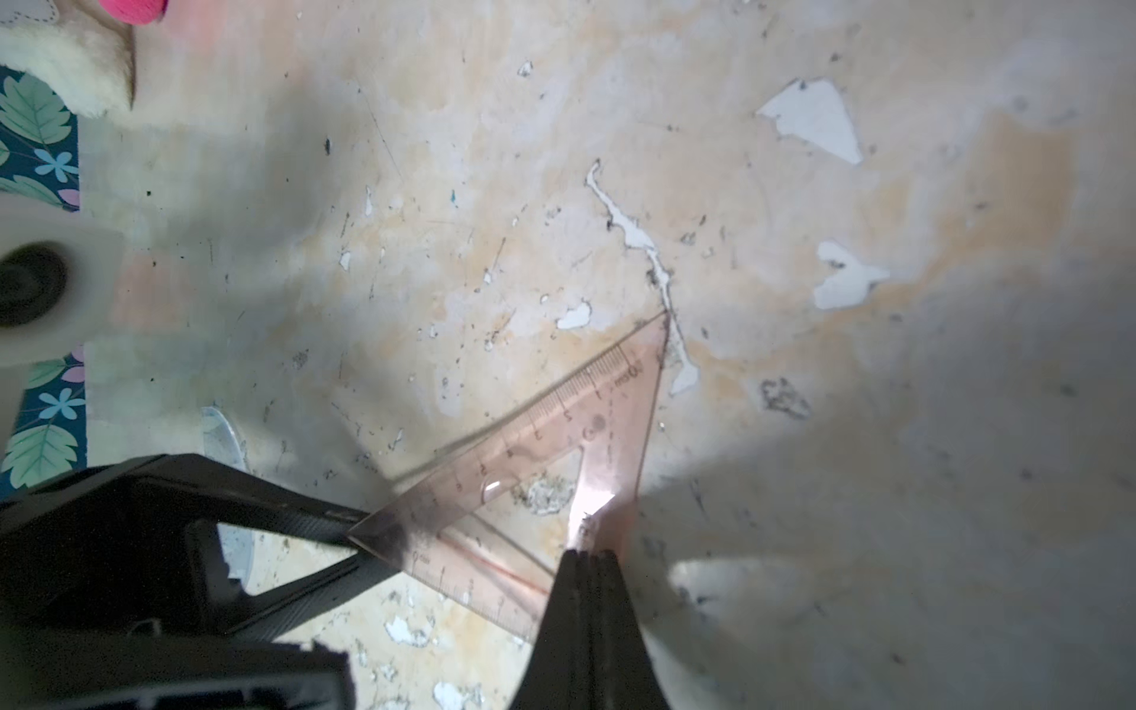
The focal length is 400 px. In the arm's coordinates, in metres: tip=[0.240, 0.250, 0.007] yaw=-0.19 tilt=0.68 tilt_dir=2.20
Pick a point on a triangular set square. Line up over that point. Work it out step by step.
Triangular set square: pixel (540, 423)
Going straight down, the gripper lands at: (594, 565)
Gap right in the image: about -0.016 m
Gap up in the image: about 0.031 m
Image right, in the arm's axes = (cos(yaw), sin(yaw)) = (cos(-0.19), sin(-0.19)) = (0.982, -0.189)
Image up, in the arm's axes = (-sin(yaw), cos(yaw)) = (0.189, 0.982)
Move = gap right * image right + gap up * image up = -0.016 * (0.982, -0.189) + 0.031 * (0.189, 0.982) = (-0.010, 0.033) m
Target = tip + move = (0.240, 0.250) + (-0.010, 0.033) = (0.230, 0.283) m
Distance to move = sqrt((-0.010)^2 + 0.033^2) = 0.034 m
Lined up before moving (within 0.02 m)? 0.034 >= 0.02, so no
